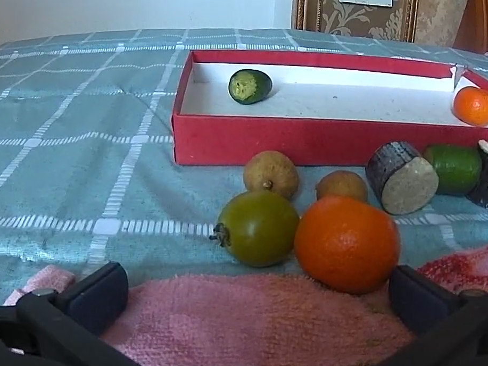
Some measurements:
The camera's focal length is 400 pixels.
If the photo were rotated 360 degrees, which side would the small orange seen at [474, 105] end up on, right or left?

right

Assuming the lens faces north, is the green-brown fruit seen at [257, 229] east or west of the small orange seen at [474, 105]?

west

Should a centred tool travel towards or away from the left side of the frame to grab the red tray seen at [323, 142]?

away from

